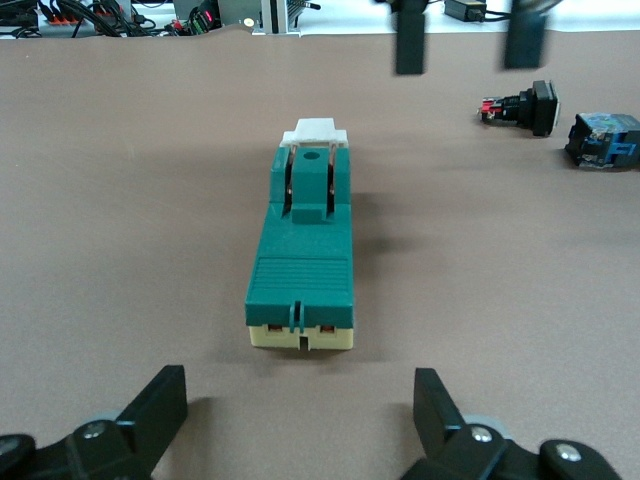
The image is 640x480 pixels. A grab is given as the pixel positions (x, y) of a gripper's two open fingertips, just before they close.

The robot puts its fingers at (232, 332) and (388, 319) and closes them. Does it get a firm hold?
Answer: No

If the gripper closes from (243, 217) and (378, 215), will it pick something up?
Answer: Yes

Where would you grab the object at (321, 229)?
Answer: [[251, 226], [371, 228]]

